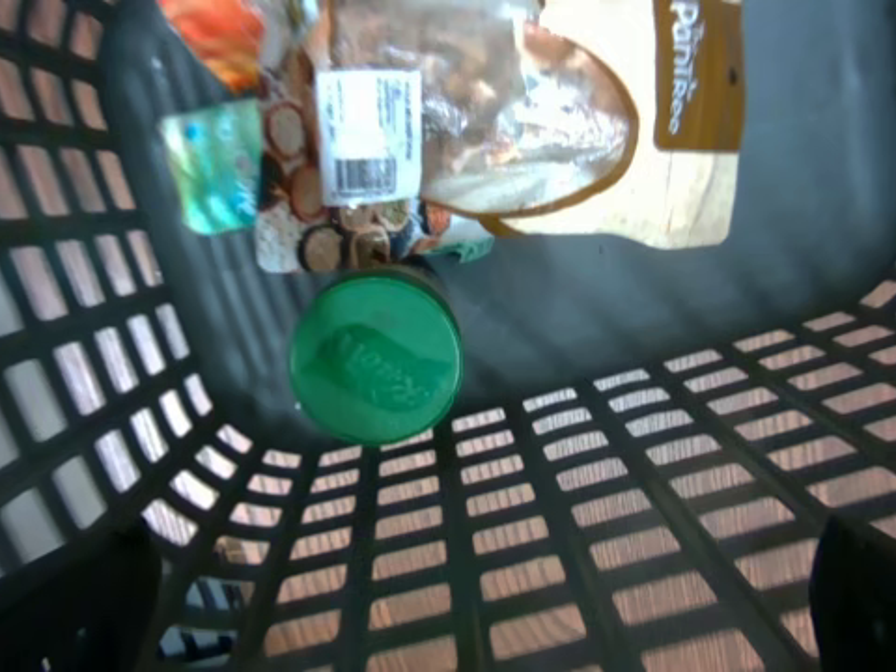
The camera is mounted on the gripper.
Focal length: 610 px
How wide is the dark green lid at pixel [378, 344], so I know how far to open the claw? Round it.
~6cm
